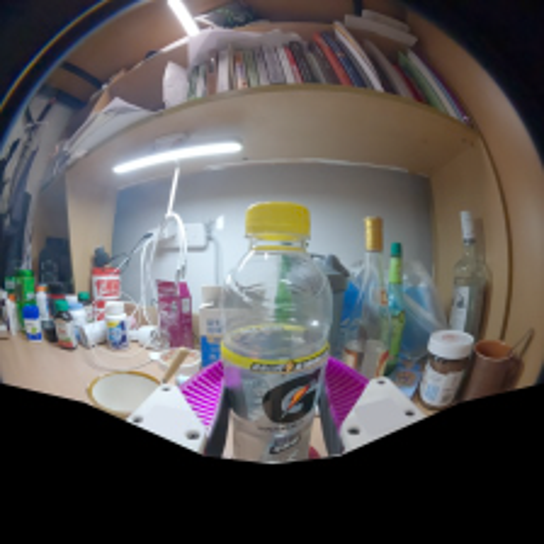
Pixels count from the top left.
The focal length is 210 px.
- Length of the straight line joining the point at 173,268 and the point at 401,324, in cm?
- 65.9 cm
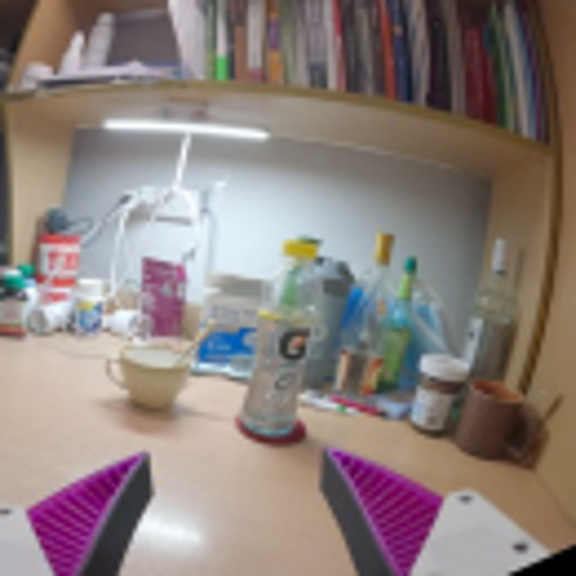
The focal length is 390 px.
- Length of the straight line joining the blue label located at 228,347 and the point at 166,334, in cm?
- 16.4 cm
